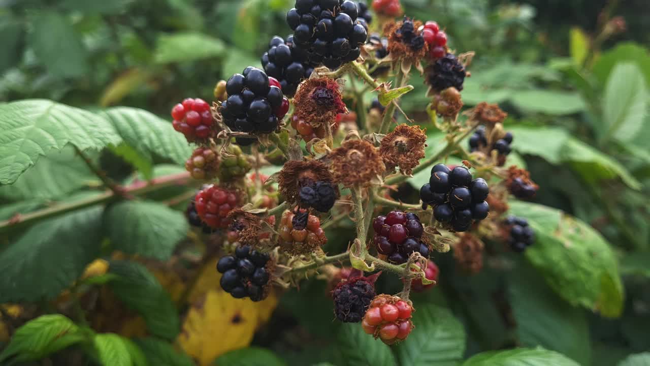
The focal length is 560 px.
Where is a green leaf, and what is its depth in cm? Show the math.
Position in the image: (520, 359)
Edges: (462, 364), (577, 363)
Apparent span = sqrt((577 - 462)**2 + (364 - 363)**2) = 115 px
Actual span ~ 3.6 cm
Distance = focal length * actual span / apparent span = 560 * 3.6 / 115 = 17.5 cm
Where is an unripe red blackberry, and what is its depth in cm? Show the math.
Position in the image: (388, 319)
Edges: (363, 315), (412, 323)
Apparent span = sqrt((412 - 363)**2 + (323 - 315)**2) = 50 px
Actual span ~ 1.2 cm
Distance = focal length * actual span / apparent span = 560 * 1.2 / 50 = 13.4 cm
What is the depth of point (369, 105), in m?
0.211
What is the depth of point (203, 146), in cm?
17.5
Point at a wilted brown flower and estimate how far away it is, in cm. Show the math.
Position in the image: (318, 101)
Edges: (294, 111), (341, 94)
Apparent span = sqrt((341 - 294)**2 + (111 - 94)**2) = 50 px
Actual span ~ 1.3 cm
Distance = focal length * actual span / apparent span = 560 * 1.3 / 50 = 14.6 cm
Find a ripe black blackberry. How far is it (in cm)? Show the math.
Position in the image: (253, 103)
Edges: (249, 144), (253, 67)
Apparent span = sqrt((253 - 249)**2 + (144 - 67)**2) = 77 px
Actual span ~ 2.0 cm
Distance = focal length * actual span / apparent span = 560 * 2.0 / 77 = 14.5 cm
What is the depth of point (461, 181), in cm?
14.9
